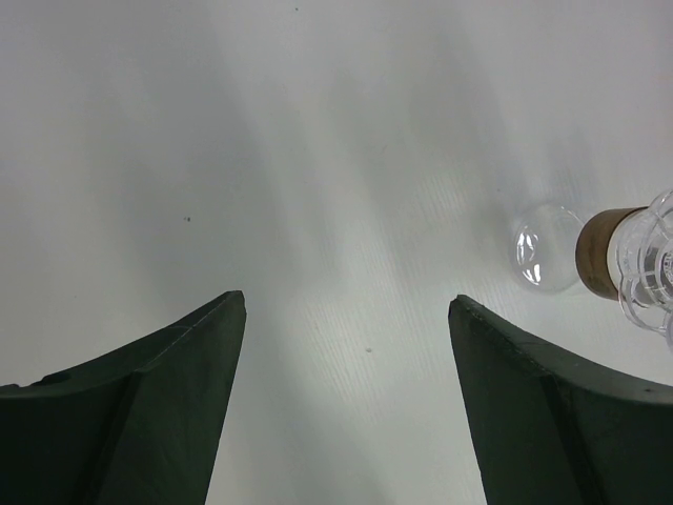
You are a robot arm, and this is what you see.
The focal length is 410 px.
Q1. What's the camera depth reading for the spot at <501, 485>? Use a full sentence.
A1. The spot at <501, 485> has a depth from the camera of 9.8 centimeters.

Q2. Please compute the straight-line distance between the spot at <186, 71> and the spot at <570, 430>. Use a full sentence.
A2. Measured point to point, the spot at <186, 71> and the spot at <570, 430> are 35.4 centimeters apart.

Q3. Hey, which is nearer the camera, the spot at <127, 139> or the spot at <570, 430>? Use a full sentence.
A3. Between the spot at <127, 139> and the spot at <570, 430>, the one closer to the camera is the spot at <570, 430>.

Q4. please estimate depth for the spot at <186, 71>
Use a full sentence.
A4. Relative to the camera, the spot at <186, 71> sits at a depth of 32.8 centimeters.

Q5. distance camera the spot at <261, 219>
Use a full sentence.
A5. The spot at <261, 219> sits 34.3 centimeters from the camera.

